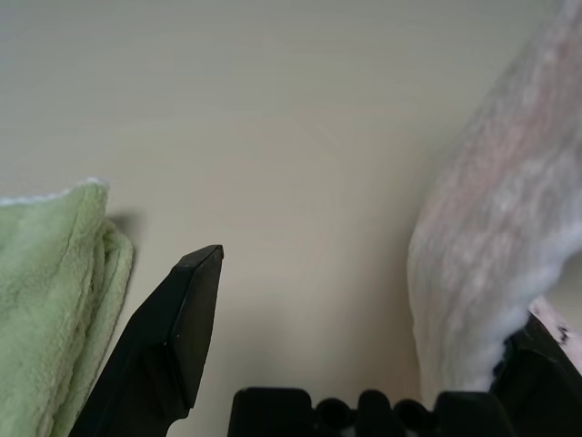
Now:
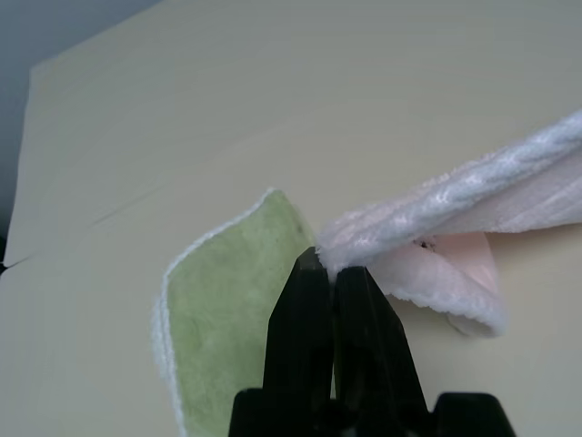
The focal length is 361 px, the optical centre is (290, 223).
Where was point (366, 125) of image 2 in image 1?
[259, 169]
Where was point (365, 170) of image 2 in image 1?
[220, 220]
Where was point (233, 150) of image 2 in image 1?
[108, 137]
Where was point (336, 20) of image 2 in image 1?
[308, 51]
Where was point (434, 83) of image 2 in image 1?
[357, 153]
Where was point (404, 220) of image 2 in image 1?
moved
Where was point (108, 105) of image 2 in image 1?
[34, 38]
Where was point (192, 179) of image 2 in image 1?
[42, 150]
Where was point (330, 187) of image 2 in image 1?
[170, 223]
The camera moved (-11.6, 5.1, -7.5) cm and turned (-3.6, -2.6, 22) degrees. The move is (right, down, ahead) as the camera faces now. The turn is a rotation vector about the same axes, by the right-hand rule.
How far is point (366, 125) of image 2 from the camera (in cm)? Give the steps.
Same point in image 1: (259, 169)
Lens distortion: small
Without the rotation = (259, 169) rotated by (3.6, 2.6, -22) degrees = (252, 159)
Disparity in x = 252 − 366 = -114 px
Pixels from centre = 252 − 290 = -38 px
Depth = (focal length × move right − pixels from centre × move ahead) / disparity = (361 × (-11.6) − (-38) × (-7.5)) / (-114) = (-4187.6 − 285) / (-114) = -4472.6 / (-114) = 39.2 cm
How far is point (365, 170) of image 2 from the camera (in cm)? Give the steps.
Same point in image 1: (220, 220)
Lens distortion: small
Without the rotation = (220, 220) rotated by (3.6, 2.6, -22) degrees = (236, 221)
Disparity in x = 236 − 365 = -129 px
Pixels from centre = 236 − 290 = -54 px
Depth = (focal length × move right − pixels from centre × move ahead) / disparity = (361 × (-11.6) − (-54) × (-7.5)) / (-129) = (-4187.6 − 405) / (-129) = -4592.6 / (-129) = 35.6 cm
